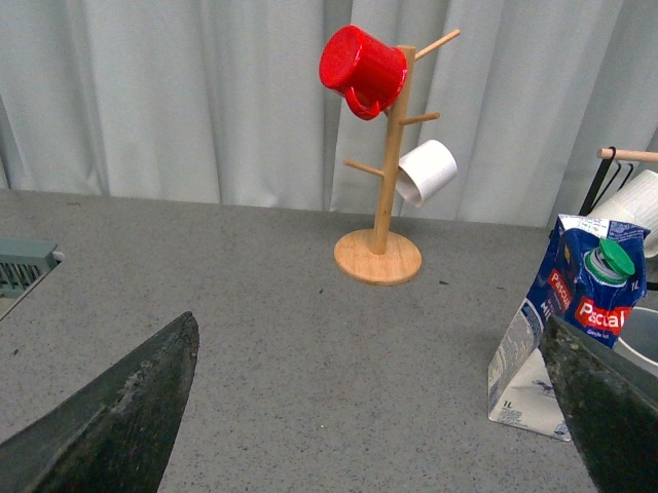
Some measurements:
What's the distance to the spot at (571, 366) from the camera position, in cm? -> about 8.8 cm
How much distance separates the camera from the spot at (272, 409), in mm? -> about 395 mm
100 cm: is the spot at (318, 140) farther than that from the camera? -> no
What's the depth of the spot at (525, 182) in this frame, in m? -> about 0.685 m
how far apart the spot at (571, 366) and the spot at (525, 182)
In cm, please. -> about 67.4 cm
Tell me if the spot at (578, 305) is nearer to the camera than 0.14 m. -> no
